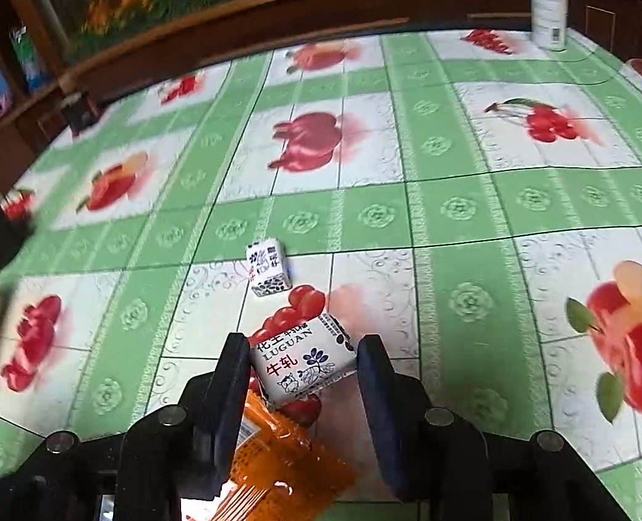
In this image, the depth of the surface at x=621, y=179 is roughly 20.9 centimetres.
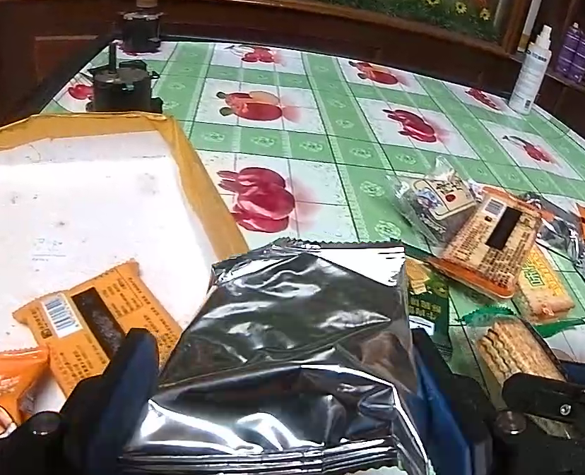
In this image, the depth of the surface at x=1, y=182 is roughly 28.6 centimetres.
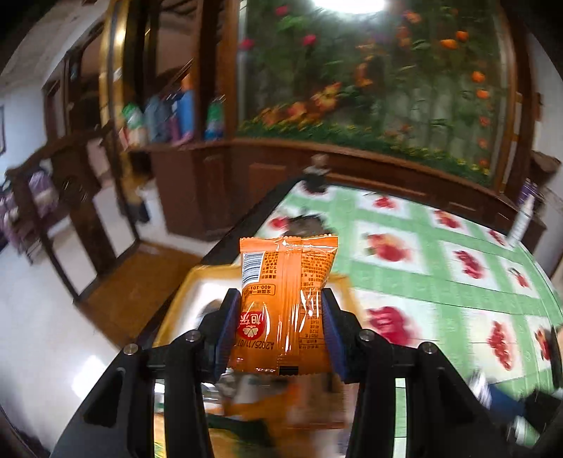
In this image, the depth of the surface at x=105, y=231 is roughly 59.1 centimetres.
